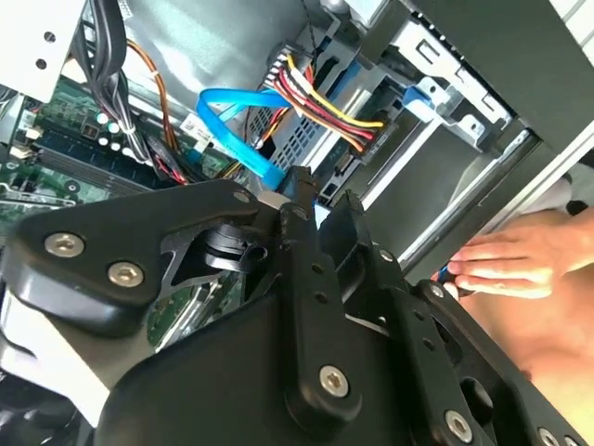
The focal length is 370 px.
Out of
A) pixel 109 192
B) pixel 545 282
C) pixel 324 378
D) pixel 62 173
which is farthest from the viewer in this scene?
pixel 545 282

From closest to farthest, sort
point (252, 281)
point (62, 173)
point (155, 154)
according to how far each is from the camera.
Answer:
point (252, 281) → point (155, 154) → point (62, 173)

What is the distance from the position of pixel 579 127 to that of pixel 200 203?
0.199 meters

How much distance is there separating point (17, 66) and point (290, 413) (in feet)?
0.470

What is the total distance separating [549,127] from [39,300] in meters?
0.219

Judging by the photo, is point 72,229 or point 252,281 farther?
point 252,281

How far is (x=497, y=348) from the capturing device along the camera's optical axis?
3.95 inches

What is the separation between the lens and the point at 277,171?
0.153m

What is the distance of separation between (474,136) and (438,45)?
64mm

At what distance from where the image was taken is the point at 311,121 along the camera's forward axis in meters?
0.215

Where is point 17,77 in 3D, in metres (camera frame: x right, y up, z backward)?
(-0.097, 0.050, -0.127)

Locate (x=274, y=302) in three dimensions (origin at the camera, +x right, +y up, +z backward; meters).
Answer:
(-0.005, -0.018, -0.083)

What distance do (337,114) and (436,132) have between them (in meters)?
0.117

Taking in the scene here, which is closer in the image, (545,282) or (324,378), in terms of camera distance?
(324,378)

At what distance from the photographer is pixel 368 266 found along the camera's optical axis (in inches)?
4.51

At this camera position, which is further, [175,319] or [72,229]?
[175,319]

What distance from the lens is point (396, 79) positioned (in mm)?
173

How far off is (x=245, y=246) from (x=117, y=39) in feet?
0.389

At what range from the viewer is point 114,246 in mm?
72

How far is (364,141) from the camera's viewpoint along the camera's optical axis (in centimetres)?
17.9

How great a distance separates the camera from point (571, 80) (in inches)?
6.69

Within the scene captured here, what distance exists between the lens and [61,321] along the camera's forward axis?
0.212 feet

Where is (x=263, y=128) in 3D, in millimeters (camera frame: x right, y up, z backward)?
(-22, 65, -258)
